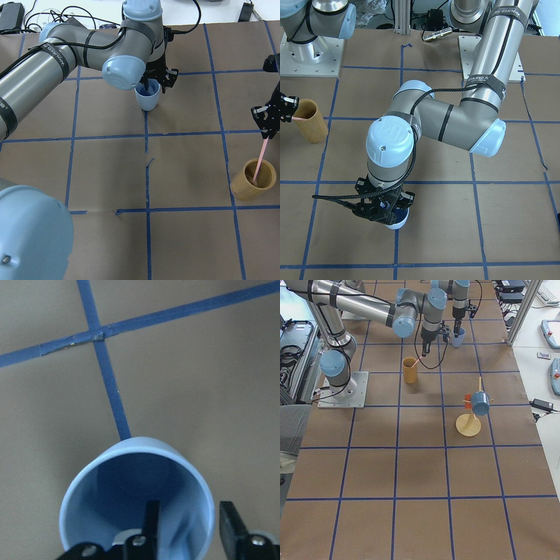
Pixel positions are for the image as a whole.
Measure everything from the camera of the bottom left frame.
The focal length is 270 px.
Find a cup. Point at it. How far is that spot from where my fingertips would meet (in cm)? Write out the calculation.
Where the fingertips would meet: pixel (189, 517), depth ≈ 16.0 cm
Cup: pixel (133, 504), depth ≈ 22.5 cm
Forward = object depth − fingertip depth = 22.5 − 16.0 = 6.5 cm
Right of the fingertips ≈ -4.2 cm
Down from the fingertips ≈ 1.2 cm
Total distance = √(forward² + right² + down²) = √(6.5² + (-4.2)² + 1.2²) = 7.8 cm
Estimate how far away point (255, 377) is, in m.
0.244
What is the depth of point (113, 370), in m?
0.235
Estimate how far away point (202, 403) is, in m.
0.242
